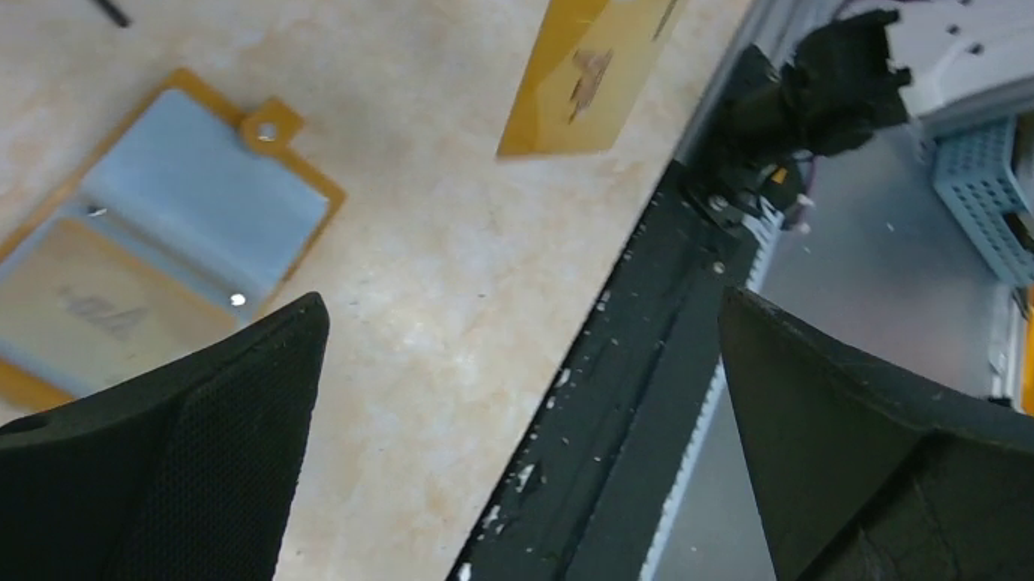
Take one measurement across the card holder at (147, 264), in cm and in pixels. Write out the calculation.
Actual size: about 17.0 cm
Edge pixels: (11, 399), (295, 114)
Apparent size = sqrt((295 - 11)^2 + (399 - 114)^2) = 402 px
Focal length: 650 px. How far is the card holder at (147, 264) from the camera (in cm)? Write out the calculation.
Depth = focal length * actual size / apparent size = 650 * 17.0 / 402 = 27.5 cm
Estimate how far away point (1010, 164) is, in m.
0.722
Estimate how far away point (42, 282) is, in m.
0.265
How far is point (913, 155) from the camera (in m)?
0.772
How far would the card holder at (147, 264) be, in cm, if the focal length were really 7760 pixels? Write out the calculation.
Depth = focal length * actual size / apparent size = 7760 * 17.0 / 402 = 328.2 cm
